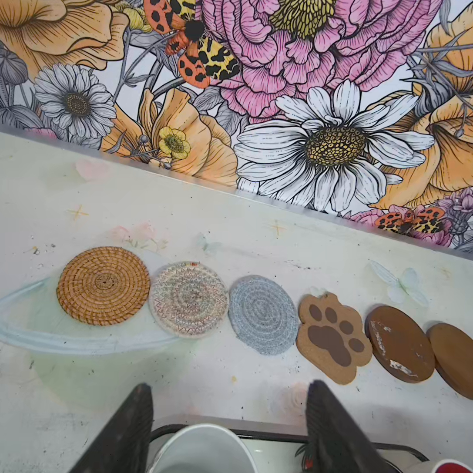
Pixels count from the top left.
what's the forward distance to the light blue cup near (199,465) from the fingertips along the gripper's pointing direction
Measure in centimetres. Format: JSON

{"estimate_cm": 8.9}

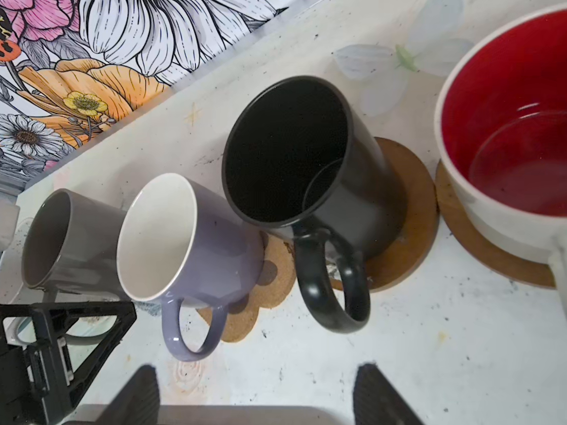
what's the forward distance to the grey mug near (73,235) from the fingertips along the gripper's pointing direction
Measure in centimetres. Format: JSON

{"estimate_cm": 16.4}

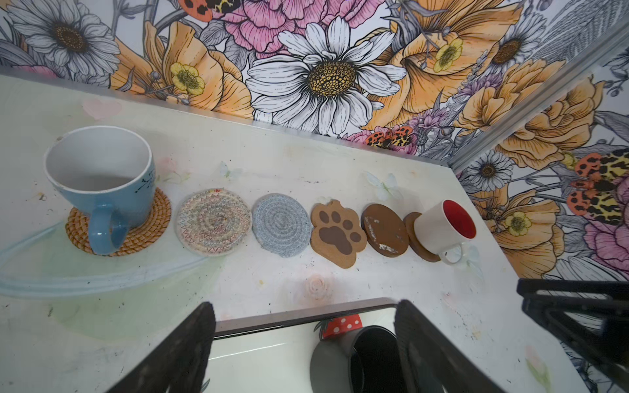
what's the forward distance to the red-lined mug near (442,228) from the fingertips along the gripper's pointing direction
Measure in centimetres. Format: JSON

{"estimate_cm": 27.9}

